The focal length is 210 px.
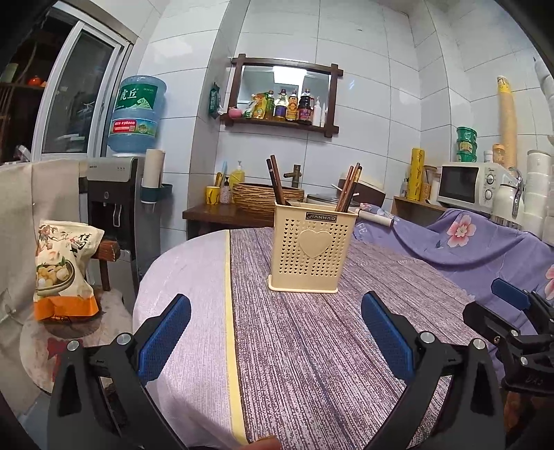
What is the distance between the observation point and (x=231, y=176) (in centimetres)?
129.8

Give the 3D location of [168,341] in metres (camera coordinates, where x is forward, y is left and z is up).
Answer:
(0.079, 0.050, -0.050)

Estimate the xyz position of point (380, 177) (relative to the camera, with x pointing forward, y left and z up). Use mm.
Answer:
(1350, -742, 395)

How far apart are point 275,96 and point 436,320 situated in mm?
1428

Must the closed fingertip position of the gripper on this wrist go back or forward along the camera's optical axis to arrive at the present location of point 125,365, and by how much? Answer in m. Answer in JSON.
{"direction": "back", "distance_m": 0.082}

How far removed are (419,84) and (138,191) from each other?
6.857 ft

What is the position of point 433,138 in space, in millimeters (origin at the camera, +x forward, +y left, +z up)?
(1093, -1114, 672)

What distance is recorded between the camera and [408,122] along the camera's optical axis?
1.227 metres

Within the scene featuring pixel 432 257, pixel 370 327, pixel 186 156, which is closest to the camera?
pixel 370 327

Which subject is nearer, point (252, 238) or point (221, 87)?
point (252, 238)

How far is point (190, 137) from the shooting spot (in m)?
0.928

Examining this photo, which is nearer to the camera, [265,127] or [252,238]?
[252,238]

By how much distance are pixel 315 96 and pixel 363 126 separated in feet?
1.272

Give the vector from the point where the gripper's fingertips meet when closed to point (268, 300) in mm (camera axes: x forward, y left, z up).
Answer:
(210, 14, -78)

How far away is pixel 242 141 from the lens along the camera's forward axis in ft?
4.295

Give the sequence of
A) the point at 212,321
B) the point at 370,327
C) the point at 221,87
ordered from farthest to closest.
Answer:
the point at 221,87 → the point at 212,321 → the point at 370,327

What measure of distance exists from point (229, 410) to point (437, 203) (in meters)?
1.360

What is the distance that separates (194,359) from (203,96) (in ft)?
3.759

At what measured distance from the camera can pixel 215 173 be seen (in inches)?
53.11

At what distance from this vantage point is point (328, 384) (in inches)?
7.16

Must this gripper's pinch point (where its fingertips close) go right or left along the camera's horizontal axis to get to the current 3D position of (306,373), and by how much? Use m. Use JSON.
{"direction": "right", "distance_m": 0.034}

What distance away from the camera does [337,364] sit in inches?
8.32

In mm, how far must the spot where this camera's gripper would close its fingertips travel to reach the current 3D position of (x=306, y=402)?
138

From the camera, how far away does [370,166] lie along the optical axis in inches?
52.52

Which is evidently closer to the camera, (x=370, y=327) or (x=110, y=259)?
(x=370, y=327)

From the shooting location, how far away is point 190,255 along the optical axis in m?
0.469

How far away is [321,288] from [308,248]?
89mm
